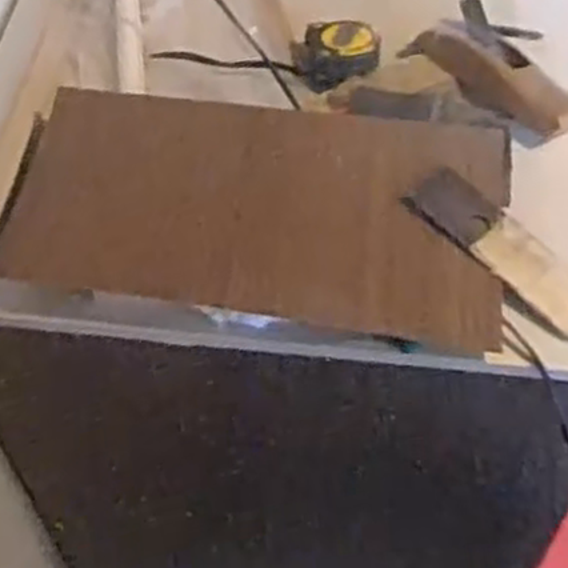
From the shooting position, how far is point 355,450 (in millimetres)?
758

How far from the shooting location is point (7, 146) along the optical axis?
81.5 cm

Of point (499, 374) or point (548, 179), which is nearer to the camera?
point (499, 374)

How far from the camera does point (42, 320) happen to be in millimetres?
732

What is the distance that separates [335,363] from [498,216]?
176 millimetres

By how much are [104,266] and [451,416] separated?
29.1 centimetres

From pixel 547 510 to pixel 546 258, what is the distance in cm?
18.7

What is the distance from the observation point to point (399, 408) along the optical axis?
0.74 meters

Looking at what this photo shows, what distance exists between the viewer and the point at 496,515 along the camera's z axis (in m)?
0.73

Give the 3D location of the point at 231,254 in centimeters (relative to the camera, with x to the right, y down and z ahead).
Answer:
(-4.3, -2.5, 76.0)

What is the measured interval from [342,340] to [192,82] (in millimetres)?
293

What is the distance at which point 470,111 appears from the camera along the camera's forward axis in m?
0.82

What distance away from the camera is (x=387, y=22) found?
3.039 ft

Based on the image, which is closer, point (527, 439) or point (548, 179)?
point (527, 439)

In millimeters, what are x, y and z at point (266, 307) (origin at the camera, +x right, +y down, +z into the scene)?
(-15, 17, 745)

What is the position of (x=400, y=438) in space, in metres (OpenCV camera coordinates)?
(0.087, 0.115, 0.740)

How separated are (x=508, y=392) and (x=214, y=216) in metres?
0.26

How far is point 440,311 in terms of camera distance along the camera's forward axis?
0.74 m

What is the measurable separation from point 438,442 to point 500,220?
17.9 cm

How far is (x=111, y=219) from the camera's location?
2.493 feet
